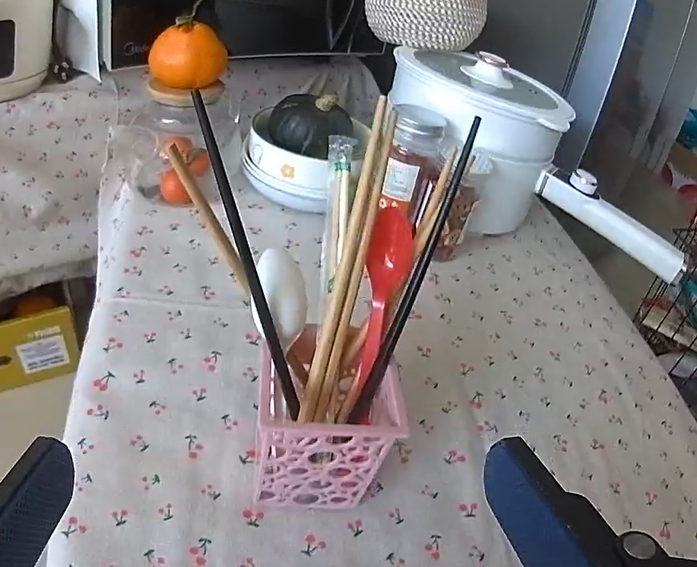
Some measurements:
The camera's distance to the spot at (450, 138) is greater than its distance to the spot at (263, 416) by 279 millimetres.
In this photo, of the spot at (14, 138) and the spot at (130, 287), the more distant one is the spot at (14, 138).
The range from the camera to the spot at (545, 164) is 545 millimetres.
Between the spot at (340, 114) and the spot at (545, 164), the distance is 250 millimetres.
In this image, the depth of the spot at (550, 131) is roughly 500 millimetres.
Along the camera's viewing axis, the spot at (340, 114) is 547 millimetres out.
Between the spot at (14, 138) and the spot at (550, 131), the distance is 638 millimetres.
